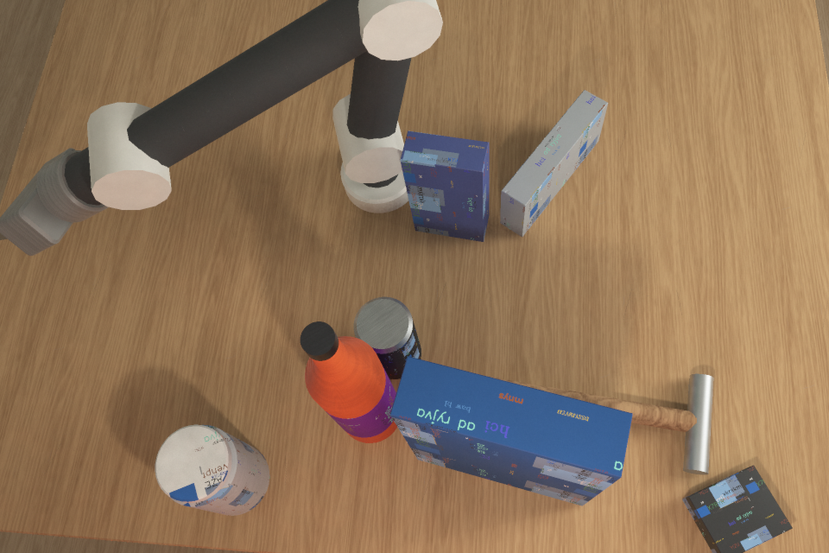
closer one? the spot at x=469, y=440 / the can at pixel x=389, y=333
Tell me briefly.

The spot at x=469, y=440 is closer to the camera.

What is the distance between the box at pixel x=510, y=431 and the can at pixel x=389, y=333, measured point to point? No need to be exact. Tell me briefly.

That's roughly 231 millimeters.

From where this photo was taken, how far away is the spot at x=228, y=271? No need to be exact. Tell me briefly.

Maybe 983 millimeters.

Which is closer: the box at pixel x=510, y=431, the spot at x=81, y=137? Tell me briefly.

the box at pixel x=510, y=431

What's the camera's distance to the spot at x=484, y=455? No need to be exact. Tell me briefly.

I'd say 685 millimeters.

